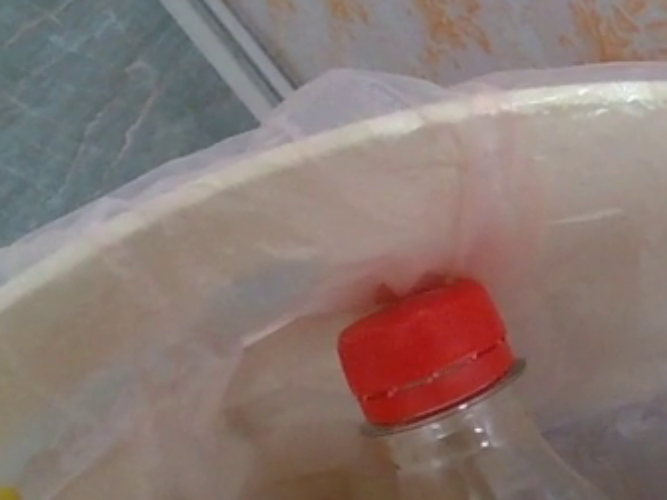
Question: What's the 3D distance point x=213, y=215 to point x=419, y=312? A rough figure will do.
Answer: My estimate is 5 centimetres.

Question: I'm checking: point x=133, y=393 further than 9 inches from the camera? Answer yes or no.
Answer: No

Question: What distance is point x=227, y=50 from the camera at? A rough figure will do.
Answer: Looks like 47 centimetres.

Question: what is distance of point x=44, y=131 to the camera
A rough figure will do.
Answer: Looks like 44 centimetres.

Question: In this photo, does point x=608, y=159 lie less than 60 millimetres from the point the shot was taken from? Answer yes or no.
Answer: No

